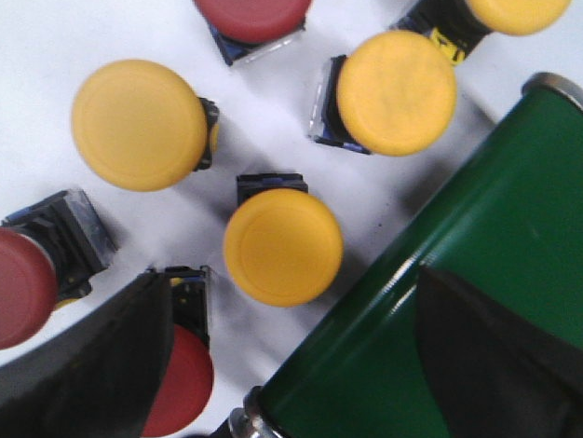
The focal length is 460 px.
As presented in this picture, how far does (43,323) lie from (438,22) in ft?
0.575

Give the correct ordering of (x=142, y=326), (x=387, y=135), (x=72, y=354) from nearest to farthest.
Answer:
(x=72, y=354), (x=142, y=326), (x=387, y=135)

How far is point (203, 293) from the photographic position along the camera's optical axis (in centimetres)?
18.7

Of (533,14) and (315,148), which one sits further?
(315,148)

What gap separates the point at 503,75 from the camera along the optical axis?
220mm

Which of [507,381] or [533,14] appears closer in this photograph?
[507,381]

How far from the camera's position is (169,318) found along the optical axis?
0.392 feet

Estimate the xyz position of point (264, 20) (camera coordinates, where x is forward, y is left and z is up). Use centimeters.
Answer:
(13.1, 0.8, 5.8)

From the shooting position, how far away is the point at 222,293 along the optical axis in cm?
22.3

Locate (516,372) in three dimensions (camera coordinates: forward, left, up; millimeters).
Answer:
(77, -37, -25)

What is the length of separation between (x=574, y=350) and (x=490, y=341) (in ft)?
0.045

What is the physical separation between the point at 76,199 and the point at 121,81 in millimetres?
84

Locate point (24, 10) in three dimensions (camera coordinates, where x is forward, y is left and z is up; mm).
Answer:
(191, 113, 88)

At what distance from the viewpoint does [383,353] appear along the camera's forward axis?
0.160 meters

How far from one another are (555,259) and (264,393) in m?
0.113

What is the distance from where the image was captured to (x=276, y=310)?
0.748ft

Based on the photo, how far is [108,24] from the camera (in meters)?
0.196

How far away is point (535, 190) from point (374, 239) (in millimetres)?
85

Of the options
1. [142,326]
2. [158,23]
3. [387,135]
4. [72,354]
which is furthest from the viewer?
[158,23]

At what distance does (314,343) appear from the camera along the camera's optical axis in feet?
0.543

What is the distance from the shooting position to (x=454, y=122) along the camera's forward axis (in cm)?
22.1

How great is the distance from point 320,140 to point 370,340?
86 mm
